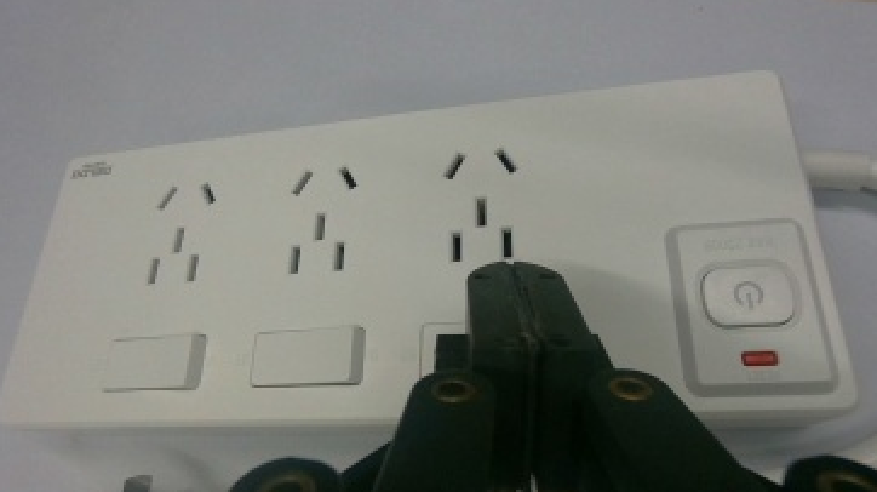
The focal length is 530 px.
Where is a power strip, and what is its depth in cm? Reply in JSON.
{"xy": [260, 258], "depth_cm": 14.2}
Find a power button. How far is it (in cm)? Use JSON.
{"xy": [749, 292], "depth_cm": 11.1}
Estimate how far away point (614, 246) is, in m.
0.123
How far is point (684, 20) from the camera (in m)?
0.168
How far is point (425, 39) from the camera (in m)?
0.188
